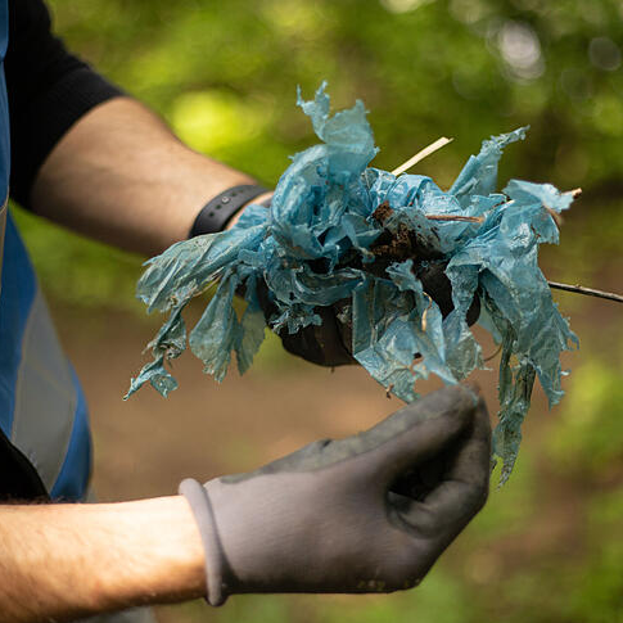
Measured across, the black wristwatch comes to 0.7 in.
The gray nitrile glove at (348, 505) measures 3.2 in across.
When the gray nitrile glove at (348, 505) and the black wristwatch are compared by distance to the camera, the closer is the gray nitrile glove.
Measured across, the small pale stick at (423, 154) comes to 0.2 in.
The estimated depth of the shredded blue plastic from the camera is 23.3 in.
